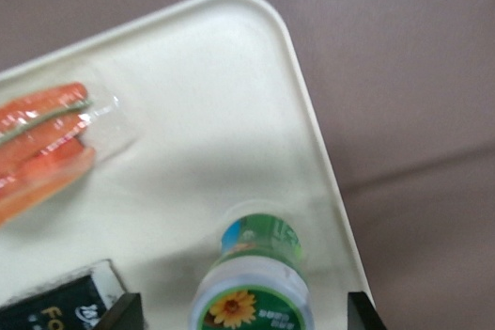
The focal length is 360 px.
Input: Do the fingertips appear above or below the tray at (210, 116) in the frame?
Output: below
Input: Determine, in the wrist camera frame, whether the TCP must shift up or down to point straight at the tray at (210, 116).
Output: up
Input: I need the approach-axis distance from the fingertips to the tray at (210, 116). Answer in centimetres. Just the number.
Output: 6.9
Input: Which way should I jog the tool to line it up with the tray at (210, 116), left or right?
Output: left
